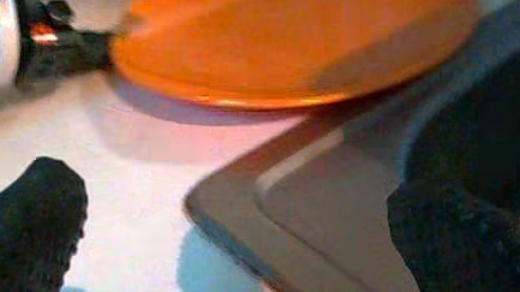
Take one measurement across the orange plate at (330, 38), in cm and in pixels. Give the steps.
True span ≈ 21.9 cm
Opposite edges: (112, 47), (469, 33)
Span in pixels = √((469 − 112)² + (47 − 33)²) = 357 px
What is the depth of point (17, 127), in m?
0.294
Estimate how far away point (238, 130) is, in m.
0.252
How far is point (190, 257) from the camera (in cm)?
19.0
